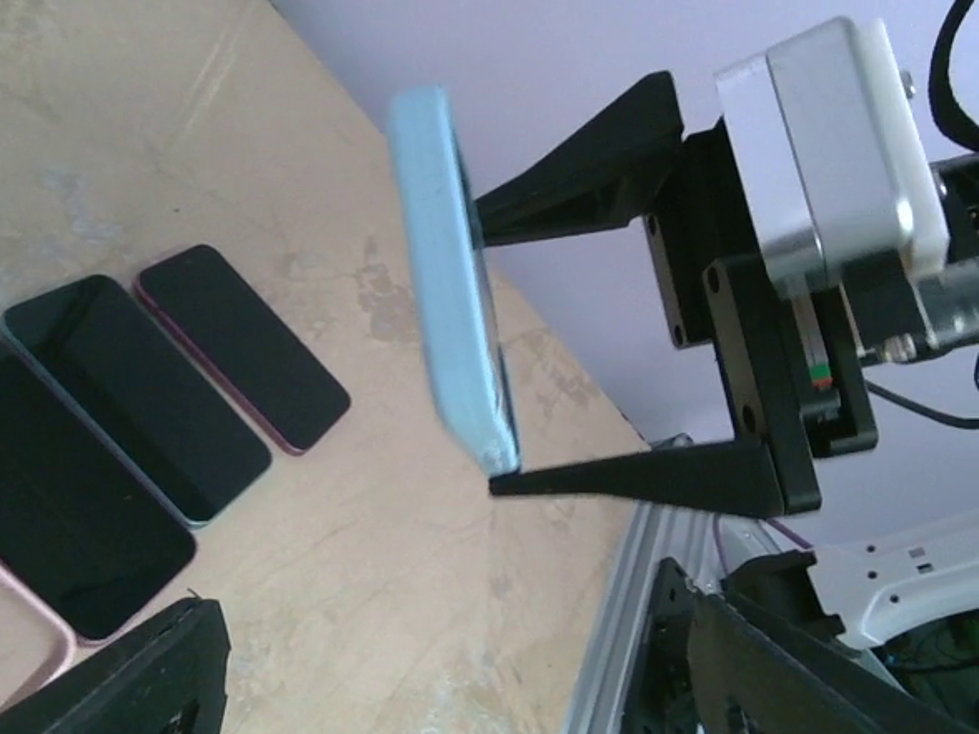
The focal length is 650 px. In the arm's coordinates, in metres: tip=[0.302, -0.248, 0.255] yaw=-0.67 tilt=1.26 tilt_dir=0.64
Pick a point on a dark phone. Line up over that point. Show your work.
Dark phone: at (7, 461)
Going straight down, the gripper lands: below the picture
Gap right in the picture ≈ -0.070 m
Gap up in the picture ≈ 0.131 m
Picture right, in the arm's axes = (cos(yaw), sin(yaw)) = (cos(-0.67), sin(-0.67)) = (0.784, -0.621)
Picture up, in the arm's axes = (-sin(yaw), cos(yaw)) = (0.621, 0.784)
Move = gap right × picture right + gap up × picture up = -0.070 × (0.784, -0.621) + 0.131 × (0.621, 0.784) = (0.026, 0.146) m
Goal = tip + move = (0.302, -0.248) + (0.026, 0.146) = (0.328, -0.102) m
Distance to move = √(0.026² + 0.146²) = 0.148 m
Lined up already (within 0.02 m)? 0.148 ≥ 0.02, so no
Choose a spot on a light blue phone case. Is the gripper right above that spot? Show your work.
Light blue phone case: at (452, 287)
Going straight down, the gripper lands: below the picture
Gap right in the picture ≈ -0.011 m
Gap up in the picture ≈ 0.059 m
Picture right, in the arm's axes = (cos(yaw), sin(yaw)) = (cos(-0.67), sin(-0.67)) = (0.784, -0.621)
Picture up, in the arm's axes = (-sin(yaw), cos(yaw)) = (0.621, 0.784)
Move = gap right × picture right + gap up × picture up = -0.011 × (0.784, -0.621) + 0.059 × (0.621, 0.784) = (0.028, 0.053) m
Goal = tip + move = (0.302, -0.248) + (0.028, 0.053) = (0.330, -0.195) m
Distance to move = √(0.028² + 0.053²) = 0.060 m
Lined up (within 0.02 m)? 0.060 ≥ 0.02, so no
